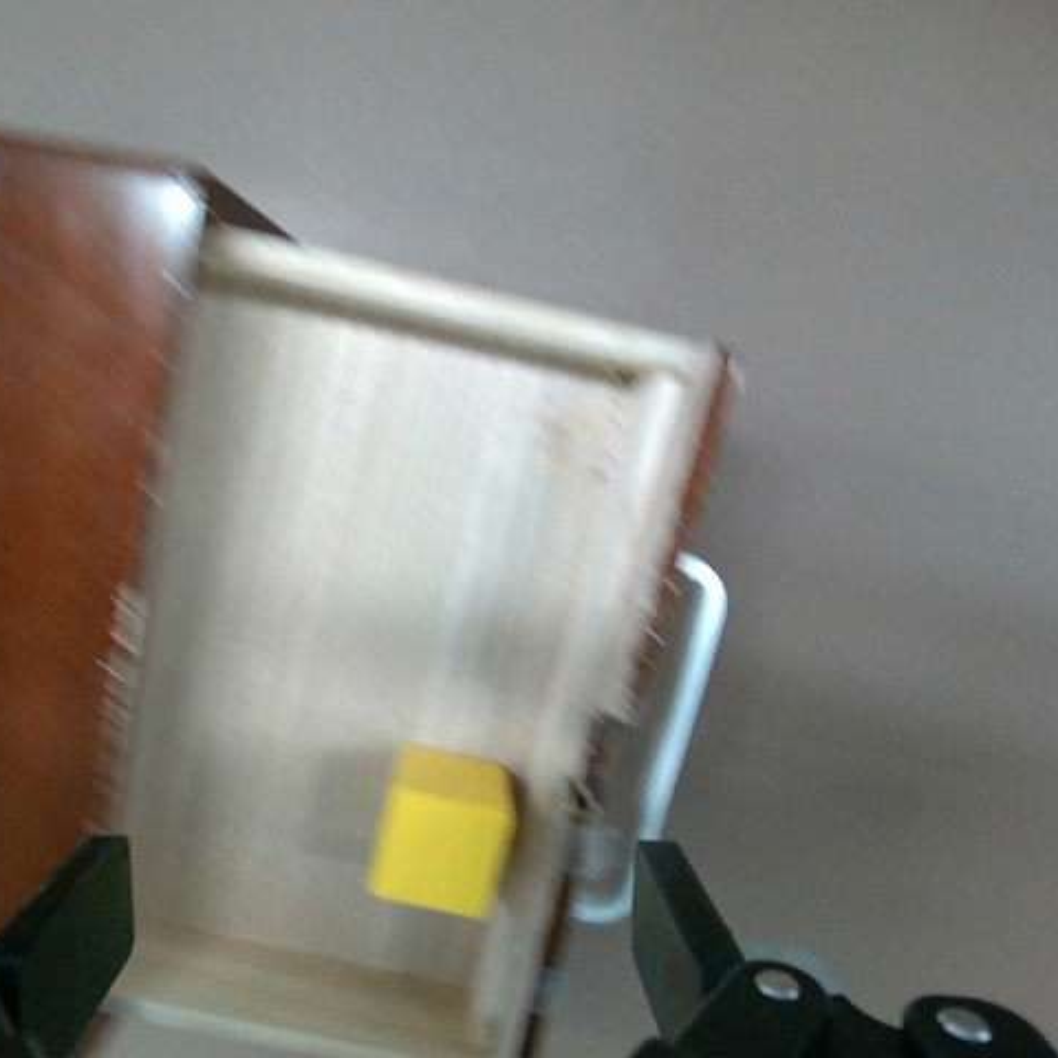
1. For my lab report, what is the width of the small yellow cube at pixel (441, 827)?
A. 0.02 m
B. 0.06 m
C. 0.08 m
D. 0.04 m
B.
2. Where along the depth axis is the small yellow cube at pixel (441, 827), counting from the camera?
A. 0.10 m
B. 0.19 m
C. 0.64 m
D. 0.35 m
D.
